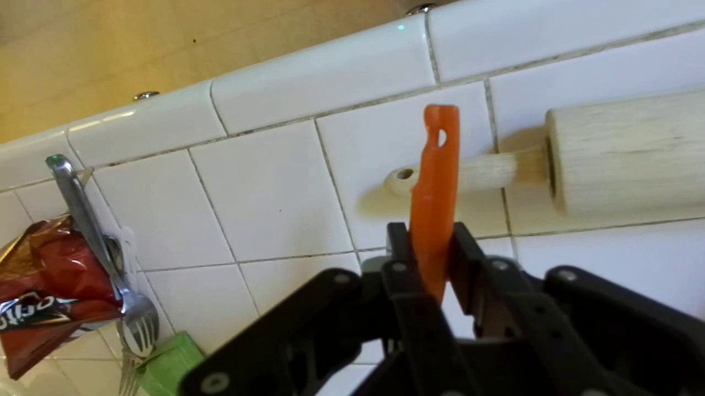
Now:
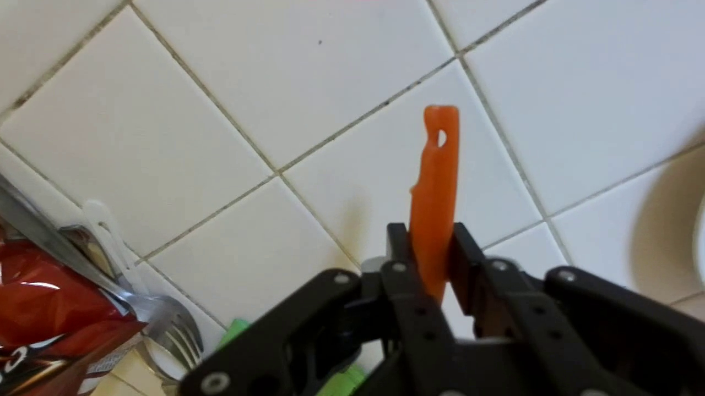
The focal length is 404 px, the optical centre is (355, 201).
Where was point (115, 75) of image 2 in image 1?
[167, 175]
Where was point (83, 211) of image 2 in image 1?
[120, 231]
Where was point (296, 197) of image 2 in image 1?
[243, 279]
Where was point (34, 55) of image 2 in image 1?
[130, 148]
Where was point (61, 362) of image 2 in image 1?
[68, 318]
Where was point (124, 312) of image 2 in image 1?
[118, 298]
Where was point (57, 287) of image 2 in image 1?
[86, 268]
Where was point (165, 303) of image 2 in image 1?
[144, 302]
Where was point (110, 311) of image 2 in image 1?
[110, 294]
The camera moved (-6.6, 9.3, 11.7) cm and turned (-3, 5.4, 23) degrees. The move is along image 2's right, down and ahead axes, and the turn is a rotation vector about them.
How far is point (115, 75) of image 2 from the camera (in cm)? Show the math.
In image 1: (167, 175)
Lens distortion: small
Without the rotation = (167, 175) rotated by (3, -5.4, -23) degrees = (120, 240)
Parallax in y = 240 − 75 = 165 px
Pixels from centre = 240 − 201 = 39 px
Depth = (focal length × move down − pixels from centre × move ahead) / parallax = (404 × 9.3 − 39 × 11.7) / 165 = (3757.2 − 456.3) / 165 = 3300.9 / 165 = 20.0 cm
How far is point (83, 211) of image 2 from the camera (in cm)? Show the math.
In image 1: (120, 231)
Lens distortion: small
Without the rotation = (120, 231) rotated by (3, -5.4, -23) degrees = (98, 313)
Parallax in y = 313 − 211 = 102 px
Pixels from centre = 313 − 201 = 112 px
Depth = (focal length × move down − pixels from centre × move ahead) / parallax = (404 × 9.3 − 112 × 11.7) / 102 = (3757.2 − 1310.4) / 102 = 2446.8 / 102 = 24.0 cm
